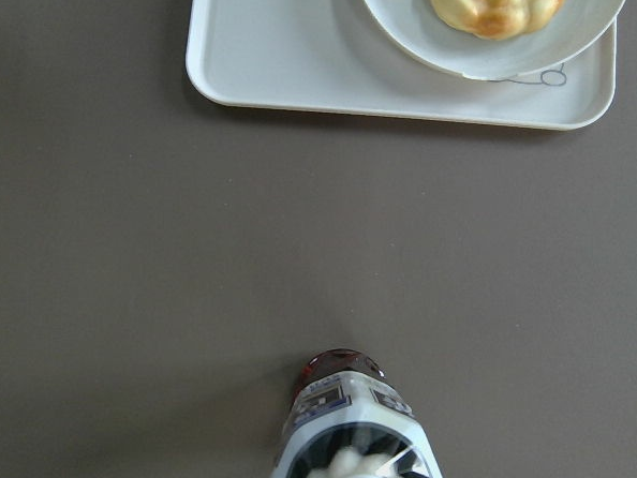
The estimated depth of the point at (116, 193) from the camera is 365 mm.
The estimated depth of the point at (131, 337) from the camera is 352 mm.
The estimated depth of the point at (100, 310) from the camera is 355 mm.
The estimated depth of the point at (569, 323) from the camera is 342 mm.
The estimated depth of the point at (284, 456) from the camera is 190 mm.
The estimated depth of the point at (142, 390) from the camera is 347 mm.
